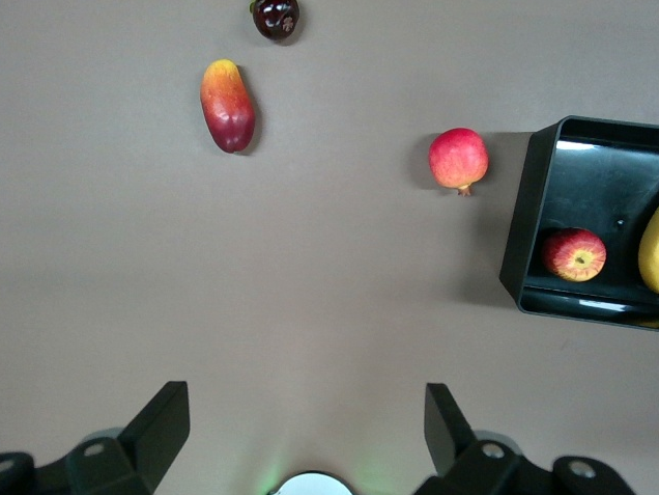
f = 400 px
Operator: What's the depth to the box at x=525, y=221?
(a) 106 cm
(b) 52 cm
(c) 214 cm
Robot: (b)
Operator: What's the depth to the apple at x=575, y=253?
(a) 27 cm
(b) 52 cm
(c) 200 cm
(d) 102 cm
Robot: (b)
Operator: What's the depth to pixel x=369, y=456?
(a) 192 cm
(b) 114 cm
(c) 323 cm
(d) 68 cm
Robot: (d)
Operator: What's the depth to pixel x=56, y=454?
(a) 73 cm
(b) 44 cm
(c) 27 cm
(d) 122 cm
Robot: (a)
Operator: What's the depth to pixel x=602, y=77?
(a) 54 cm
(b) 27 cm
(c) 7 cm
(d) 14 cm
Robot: (a)
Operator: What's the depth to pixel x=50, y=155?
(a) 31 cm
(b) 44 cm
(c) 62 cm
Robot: (c)
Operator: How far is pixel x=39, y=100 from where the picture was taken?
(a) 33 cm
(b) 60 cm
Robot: (b)
